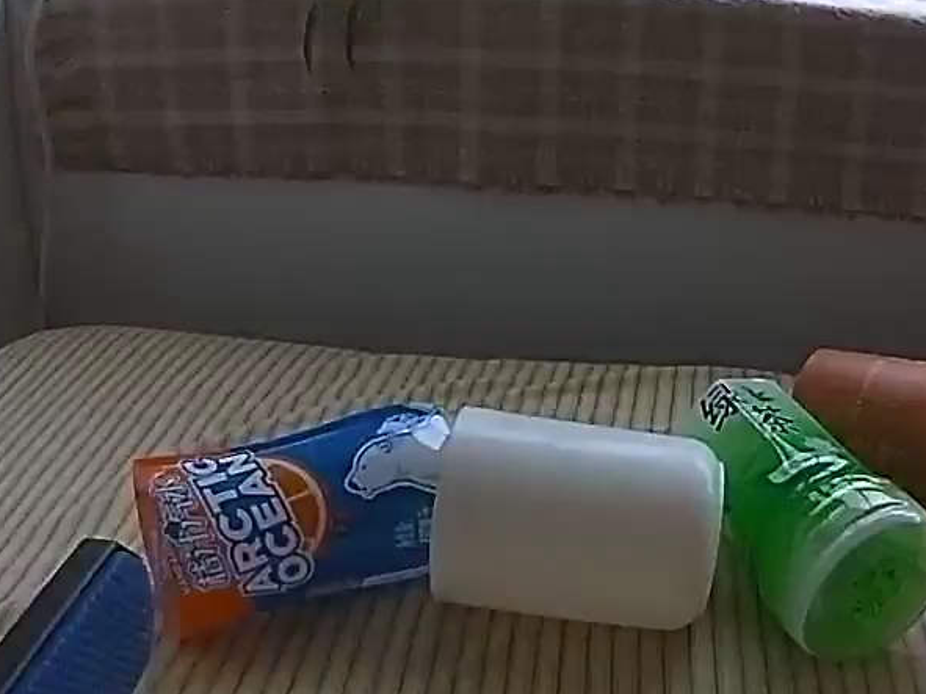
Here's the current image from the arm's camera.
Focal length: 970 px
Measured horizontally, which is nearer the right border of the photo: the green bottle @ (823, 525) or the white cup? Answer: the green bottle
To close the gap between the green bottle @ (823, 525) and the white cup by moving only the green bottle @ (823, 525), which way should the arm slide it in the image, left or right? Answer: left
